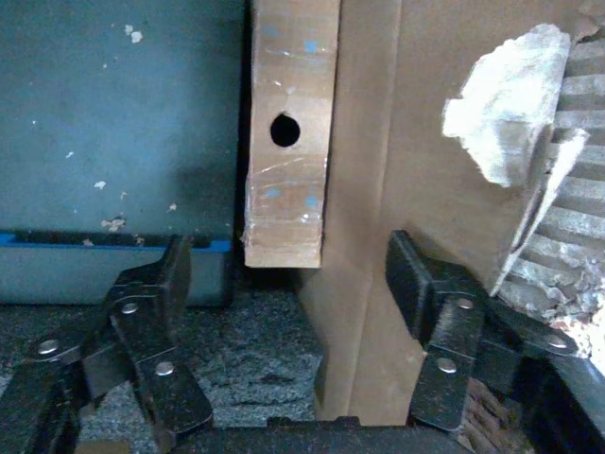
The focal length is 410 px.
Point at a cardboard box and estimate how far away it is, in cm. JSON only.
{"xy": [293, 40], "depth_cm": 20.5}
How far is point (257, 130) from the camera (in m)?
0.213
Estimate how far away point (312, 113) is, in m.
0.215
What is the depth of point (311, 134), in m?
0.218
